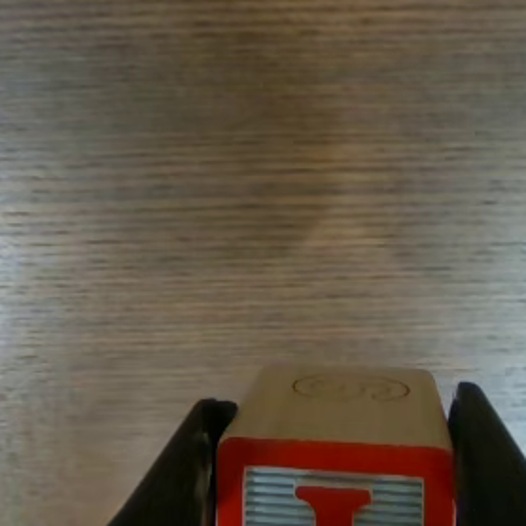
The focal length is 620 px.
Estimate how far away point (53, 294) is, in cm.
12.6
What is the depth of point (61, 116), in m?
0.104
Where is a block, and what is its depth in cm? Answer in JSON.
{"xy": [333, 447], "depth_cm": 7.7}
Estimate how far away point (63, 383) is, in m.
0.142
